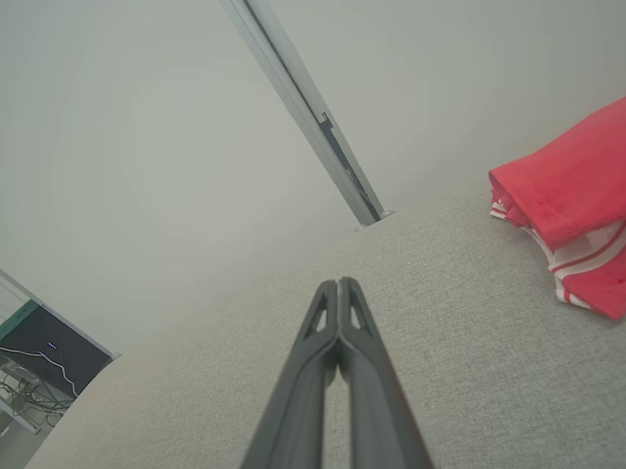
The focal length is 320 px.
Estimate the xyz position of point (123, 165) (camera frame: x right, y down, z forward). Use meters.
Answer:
(-0.441, -0.160, 0.785)

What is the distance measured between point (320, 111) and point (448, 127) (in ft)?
0.879

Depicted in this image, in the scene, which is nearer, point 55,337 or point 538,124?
point 538,124

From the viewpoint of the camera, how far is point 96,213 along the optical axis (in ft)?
2.797

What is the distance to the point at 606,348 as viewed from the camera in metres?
0.166

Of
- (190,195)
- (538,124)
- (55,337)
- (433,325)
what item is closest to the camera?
(433,325)

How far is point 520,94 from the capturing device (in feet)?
2.012

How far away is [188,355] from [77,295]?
2.515 feet

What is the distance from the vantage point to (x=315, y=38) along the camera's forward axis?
0.626 meters

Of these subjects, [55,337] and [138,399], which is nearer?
[138,399]

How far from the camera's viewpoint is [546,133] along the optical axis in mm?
636

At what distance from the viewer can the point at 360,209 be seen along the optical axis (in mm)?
773

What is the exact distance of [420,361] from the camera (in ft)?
0.744

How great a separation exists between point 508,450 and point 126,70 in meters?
0.844

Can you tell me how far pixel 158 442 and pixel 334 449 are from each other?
0.226m

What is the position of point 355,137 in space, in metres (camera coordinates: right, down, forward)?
(0.091, -0.206, 0.700)

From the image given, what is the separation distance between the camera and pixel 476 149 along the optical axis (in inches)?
26.50

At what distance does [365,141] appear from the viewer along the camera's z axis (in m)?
0.701

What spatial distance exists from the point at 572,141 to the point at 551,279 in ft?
0.385

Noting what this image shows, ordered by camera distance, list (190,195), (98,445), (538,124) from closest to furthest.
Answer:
(98,445) < (538,124) < (190,195)

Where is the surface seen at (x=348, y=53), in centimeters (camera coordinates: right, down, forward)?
(6.8, -34.4, 63.0)

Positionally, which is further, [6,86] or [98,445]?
[6,86]

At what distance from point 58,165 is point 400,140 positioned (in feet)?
2.621
